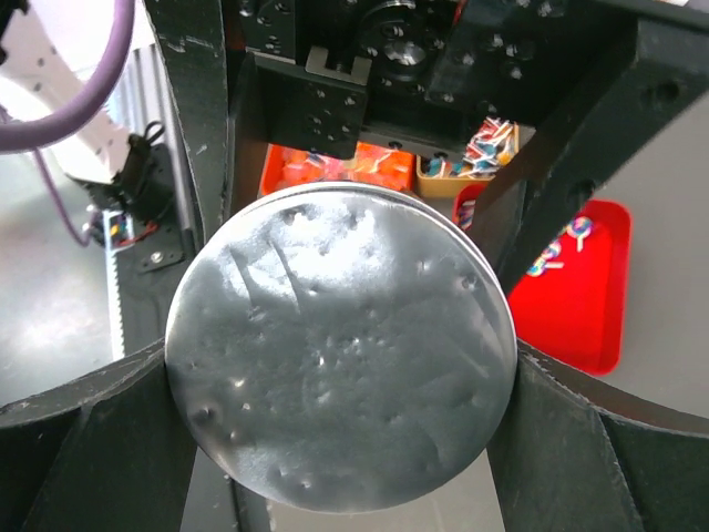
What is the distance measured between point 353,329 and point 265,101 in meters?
0.10

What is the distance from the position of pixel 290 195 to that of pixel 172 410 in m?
0.06

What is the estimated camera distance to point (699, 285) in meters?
0.48

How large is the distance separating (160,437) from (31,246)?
0.71 metres

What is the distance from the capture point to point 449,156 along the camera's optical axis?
0.18 meters

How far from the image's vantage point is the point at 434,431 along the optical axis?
105mm

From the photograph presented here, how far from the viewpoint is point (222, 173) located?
0.13m

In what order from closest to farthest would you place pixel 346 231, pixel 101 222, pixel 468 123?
pixel 346 231
pixel 468 123
pixel 101 222

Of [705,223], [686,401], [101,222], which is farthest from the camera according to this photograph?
[101,222]

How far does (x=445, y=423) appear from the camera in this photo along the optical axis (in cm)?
10.4

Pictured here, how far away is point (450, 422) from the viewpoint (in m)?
0.10

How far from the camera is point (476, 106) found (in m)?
0.14

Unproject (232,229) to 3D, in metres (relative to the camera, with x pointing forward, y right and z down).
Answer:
(0.097, -0.027, -0.009)

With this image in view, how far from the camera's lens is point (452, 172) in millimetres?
553

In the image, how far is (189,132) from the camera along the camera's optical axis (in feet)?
0.42

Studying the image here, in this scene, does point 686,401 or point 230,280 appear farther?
point 686,401

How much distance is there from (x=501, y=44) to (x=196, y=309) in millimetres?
102

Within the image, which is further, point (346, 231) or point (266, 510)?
point (266, 510)

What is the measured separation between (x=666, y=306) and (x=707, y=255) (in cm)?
7.8

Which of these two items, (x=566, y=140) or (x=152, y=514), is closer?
(x=152, y=514)

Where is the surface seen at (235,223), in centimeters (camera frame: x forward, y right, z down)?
(9.7, -2.7, -1.0)

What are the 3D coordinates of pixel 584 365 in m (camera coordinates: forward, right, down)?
(0.470, 0.251, 0.104)

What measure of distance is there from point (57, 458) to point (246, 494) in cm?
49.7
